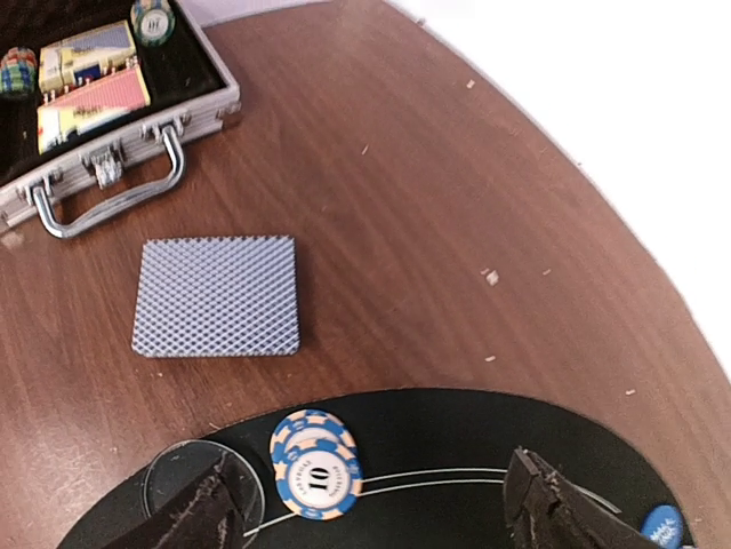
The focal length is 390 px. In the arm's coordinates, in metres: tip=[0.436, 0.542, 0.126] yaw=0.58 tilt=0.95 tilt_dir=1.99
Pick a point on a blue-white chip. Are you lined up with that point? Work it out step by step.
Blue-white chip: at (664, 523)
Going straight down, the gripper lands at: (338, 476)
Error right in the picture: about 0.232 m
Error up in the picture: about -0.067 m
Picture right, in the arm's axes = (cos(yaw), sin(yaw)) = (cos(0.58), sin(0.58)) = (0.836, 0.548)
Picture up, in the arm's axes = (-sin(yaw), cos(yaw)) = (-0.548, 0.836)
Move = error right * picture right + error up * picture up = 0.232 * (0.836, 0.548) + (-0.067) * (-0.548, 0.836) = (0.231, 0.071) m
Target = tip + move = (0.436, 0.542) + (0.231, 0.071) = (0.667, 0.613) m
Length of the move = sqrt(0.231^2 + 0.071^2) = 0.242 m
Lined up (within 0.02 m)? 0.242 >= 0.02, so no
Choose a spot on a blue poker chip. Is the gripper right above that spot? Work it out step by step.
Blue poker chip: at (318, 475)
Going straight down, the gripper lands at: (338, 476)
Error right in the picture: about -0.009 m
Error up in the picture: about 0.000 m
Picture right, in the arm's axes = (cos(yaw), sin(yaw)) = (cos(0.58), sin(0.58)) = (0.836, 0.548)
Picture up, in the arm's axes = (-sin(yaw), cos(yaw)) = (-0.548, 0.836)
Move = error right * picture right + error up * picture up = -0.009 * (0.836, 0.548) + 0.000 * (-0.548, 0.836) = (-0.008, -0.005) m
Target = tip + move = (0.436, 0.542) + (-0.008, -0.005) = (0.428, 0.537) m
Length of the move = sqrt((-0.008)^2 + (-0.005)^2) = 0.009 m
Lined up (within 0.02 m)? 0.009 < 0.02, so yes
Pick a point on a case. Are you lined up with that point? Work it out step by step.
Case: at (191, 86)
Going straight down, the gripper lands at: (338, 476)
Error right in the picture: about -0.120 m
Error up in the picture: about 0.238 m
Picture right, in the arm's axes = (cos(yaw), sin(yaw)) = (cos(0.58), sin(0.58)) = (0.836, 0.548)
Picture up, in the arm's axes = (-sin(yaw), cos(yaw)) = (-0.548, 0.836)
Move = error right * picture right + error up * picture up = -0.120 * (0.836, 0.548) + 0.238 * (-0.548, 0.836) = (-0.231, 0.133) m
Target = tip + move = (0.436, 0.542) + (-0.231, 0.133) = (0.205, 0.675) m
Length of the move = sqrt((-0.231)^2 + 0.133^2) = 0.267 m
Lined up (within 0.02 m)? 0.267 >= 0.02, so no
